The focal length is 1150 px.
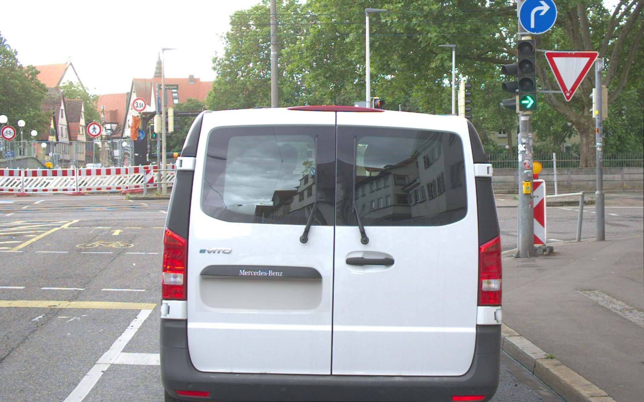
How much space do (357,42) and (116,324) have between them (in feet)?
128

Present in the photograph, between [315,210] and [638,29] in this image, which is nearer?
[315,210]

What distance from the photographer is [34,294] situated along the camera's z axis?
507 inches

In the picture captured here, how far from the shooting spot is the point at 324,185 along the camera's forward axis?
18.9 ft

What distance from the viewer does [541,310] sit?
1157 cm

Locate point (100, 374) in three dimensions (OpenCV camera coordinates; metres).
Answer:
(-1.61, 1.29, 8.41)

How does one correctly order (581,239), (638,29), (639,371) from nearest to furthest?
(639,371) → (581,239) → (638,29)

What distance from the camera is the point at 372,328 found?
19.1 ft

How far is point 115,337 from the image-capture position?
33.2 feet

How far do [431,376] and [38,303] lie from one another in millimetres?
7275

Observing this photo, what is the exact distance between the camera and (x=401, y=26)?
43.9 m

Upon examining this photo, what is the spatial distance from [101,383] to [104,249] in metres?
10.8

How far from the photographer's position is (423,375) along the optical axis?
19.1 feet

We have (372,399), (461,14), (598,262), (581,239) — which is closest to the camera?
(372,399)

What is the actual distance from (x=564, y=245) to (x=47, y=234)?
31.5ft

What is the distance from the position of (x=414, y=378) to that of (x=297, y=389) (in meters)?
0.60

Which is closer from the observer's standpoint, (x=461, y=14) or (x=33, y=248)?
(x=33, y=248)

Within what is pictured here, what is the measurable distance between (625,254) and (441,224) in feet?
41.5

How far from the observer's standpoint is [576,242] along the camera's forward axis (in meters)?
21.5

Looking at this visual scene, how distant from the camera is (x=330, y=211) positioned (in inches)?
227

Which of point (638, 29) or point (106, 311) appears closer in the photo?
point (106, 311)

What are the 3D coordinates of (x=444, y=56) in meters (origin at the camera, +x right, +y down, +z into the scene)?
(5.54, -6.24, 51.26)

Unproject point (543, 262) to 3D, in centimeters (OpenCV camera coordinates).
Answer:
(333, 97, 1711)
